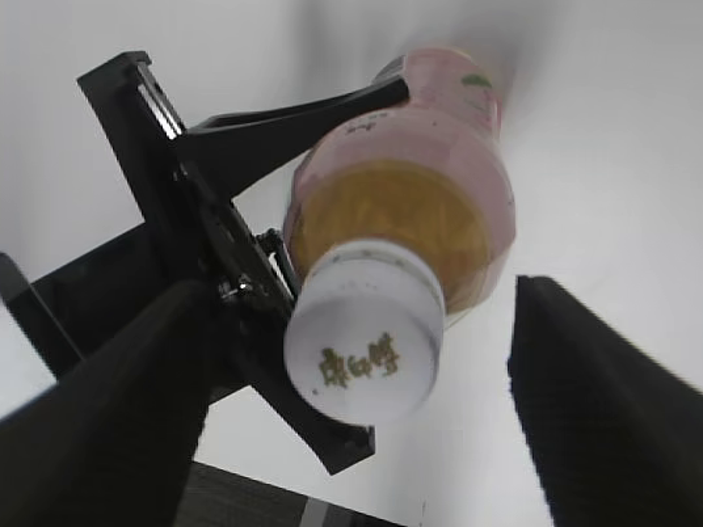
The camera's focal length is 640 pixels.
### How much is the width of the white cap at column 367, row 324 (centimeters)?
3 centimeters, roughly.

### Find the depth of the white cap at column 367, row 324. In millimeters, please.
Around 118 millimeters.

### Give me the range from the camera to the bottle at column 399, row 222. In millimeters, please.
That's 144 millimeters.

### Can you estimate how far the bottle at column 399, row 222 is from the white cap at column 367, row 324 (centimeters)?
Straight line: 3 centimeters.

